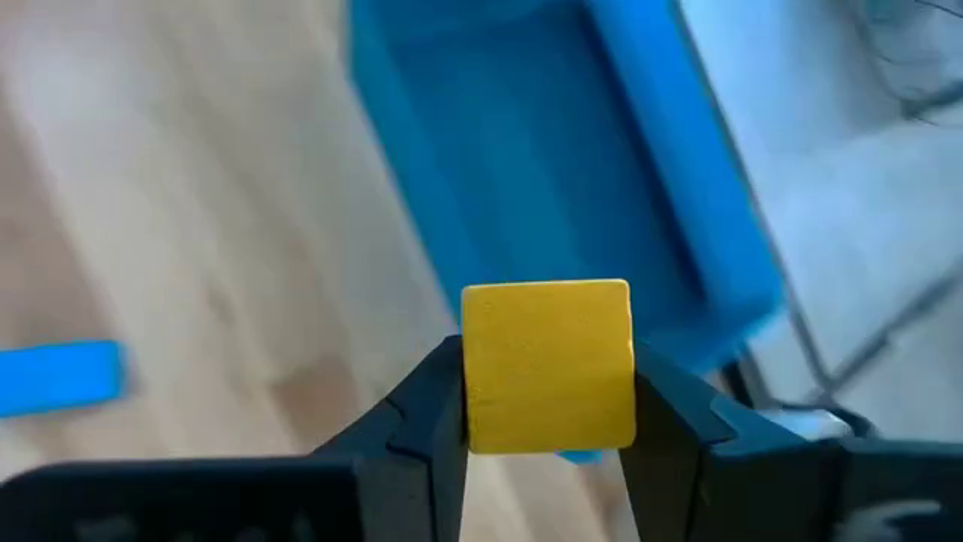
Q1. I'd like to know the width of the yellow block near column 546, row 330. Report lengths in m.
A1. 0.03 m

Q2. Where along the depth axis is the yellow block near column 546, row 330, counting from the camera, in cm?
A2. 9 cm

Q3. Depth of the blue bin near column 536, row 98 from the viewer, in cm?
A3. 32 cm

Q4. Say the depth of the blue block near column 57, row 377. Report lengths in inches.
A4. 7 in

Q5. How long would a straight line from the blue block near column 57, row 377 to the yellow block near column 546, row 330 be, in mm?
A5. 210 mm

